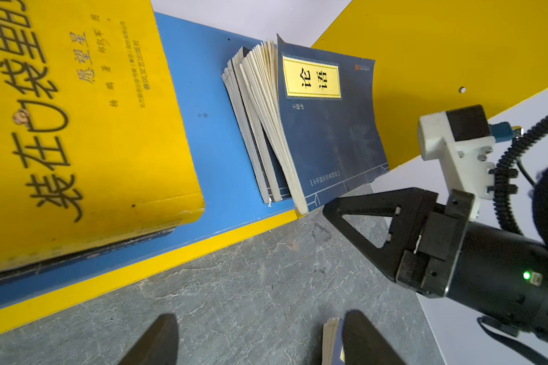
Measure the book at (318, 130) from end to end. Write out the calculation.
Real span: about 13.3 cm
Endpoints: (290, 44), (339, 195)
Span in the image = sqrt((339 - 290)^2 + (195 - 44)^2) = 159 px
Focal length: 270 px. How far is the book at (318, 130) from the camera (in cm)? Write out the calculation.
Distance from the camera = focal length * real span / span in the image = 270 * 13.3 / 159 = 22.6 cm
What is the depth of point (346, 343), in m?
0.091
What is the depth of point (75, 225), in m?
0.101
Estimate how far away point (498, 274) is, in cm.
16.9
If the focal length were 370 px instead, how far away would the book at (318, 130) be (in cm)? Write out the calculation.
Distance from the camera = focal length * real span / span in the image = 370 * 13.3 / 159 = 30.9 cm
